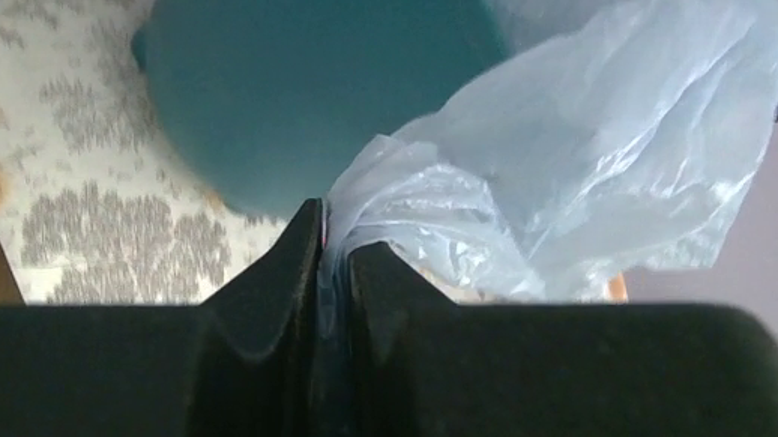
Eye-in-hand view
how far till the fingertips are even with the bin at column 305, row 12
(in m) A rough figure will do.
0.12

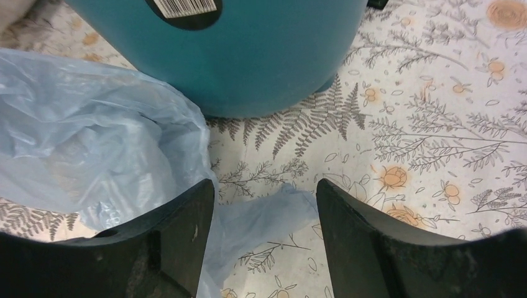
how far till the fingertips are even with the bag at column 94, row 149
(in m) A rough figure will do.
0.03

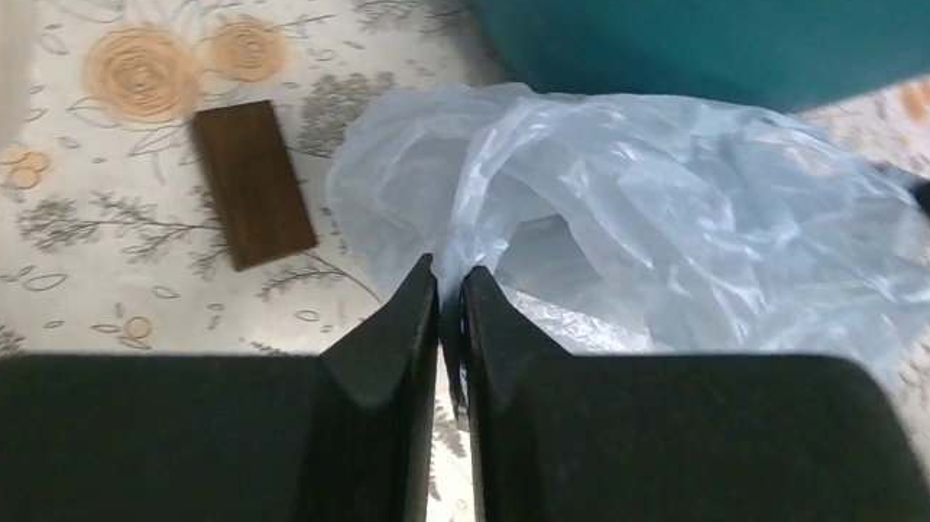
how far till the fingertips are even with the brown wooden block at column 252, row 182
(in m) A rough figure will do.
0.06

